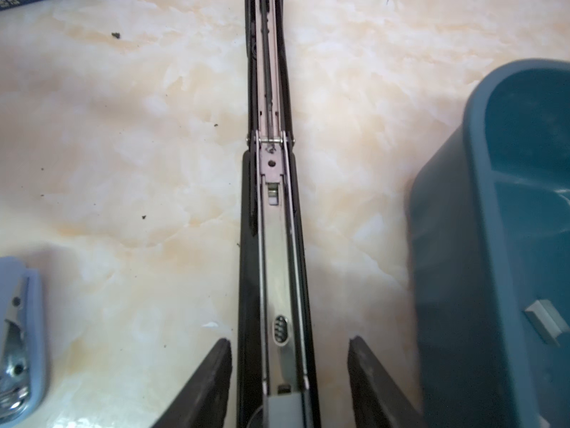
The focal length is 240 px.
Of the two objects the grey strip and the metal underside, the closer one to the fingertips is the grey strip.
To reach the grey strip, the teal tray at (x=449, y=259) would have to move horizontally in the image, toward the left.
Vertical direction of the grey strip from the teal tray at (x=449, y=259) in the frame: down
